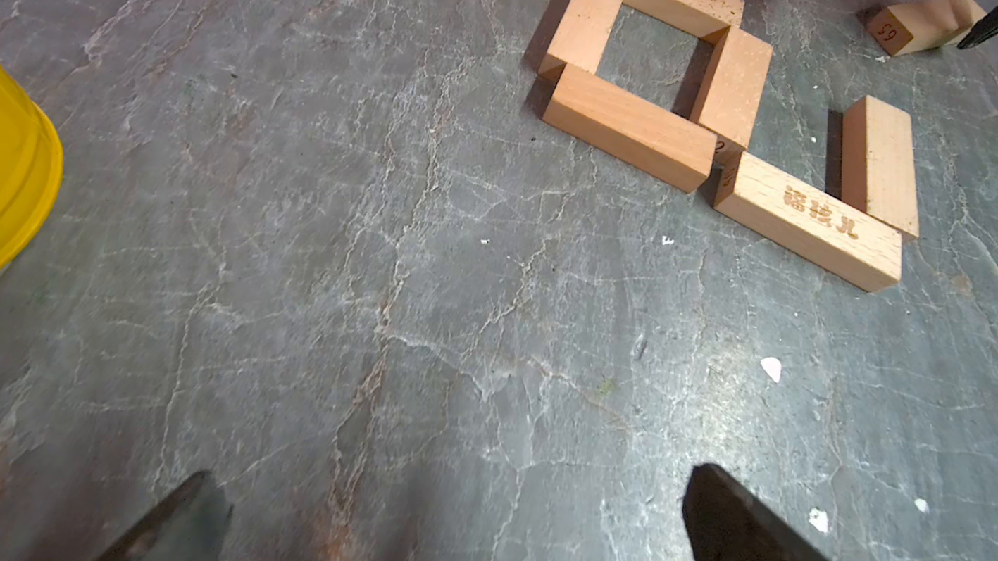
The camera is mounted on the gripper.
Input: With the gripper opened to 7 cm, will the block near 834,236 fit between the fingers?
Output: yes
